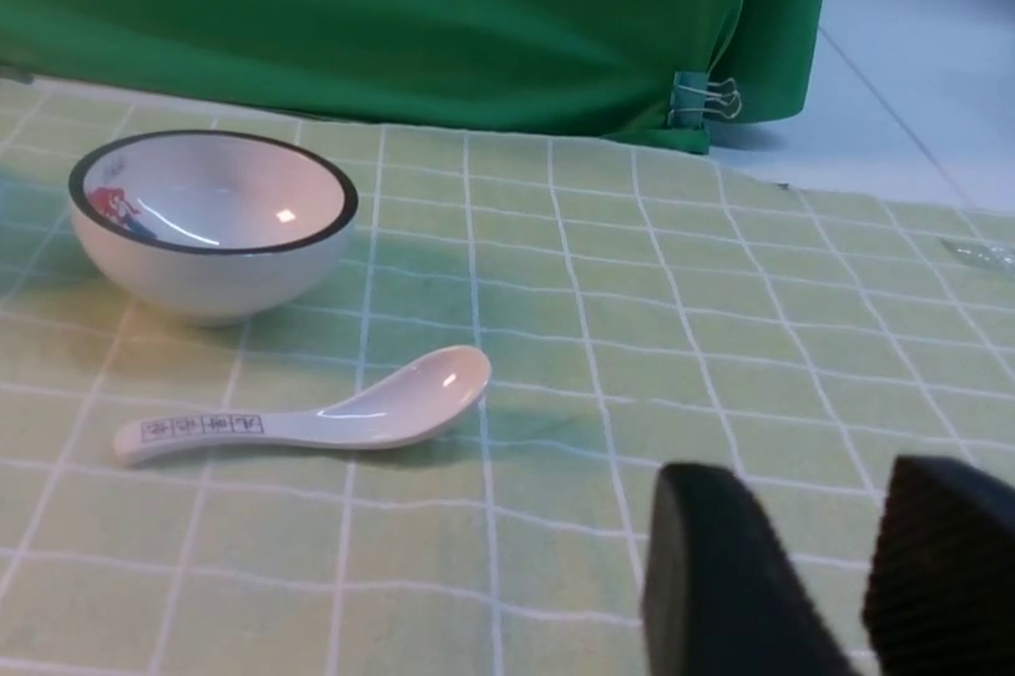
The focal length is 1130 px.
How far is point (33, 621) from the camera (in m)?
0.302
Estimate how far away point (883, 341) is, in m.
0.475
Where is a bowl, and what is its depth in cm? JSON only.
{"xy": [210, 210], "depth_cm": 46.0}
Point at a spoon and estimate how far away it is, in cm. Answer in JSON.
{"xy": [409, 405], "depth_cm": 37.9}
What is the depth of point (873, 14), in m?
0.945
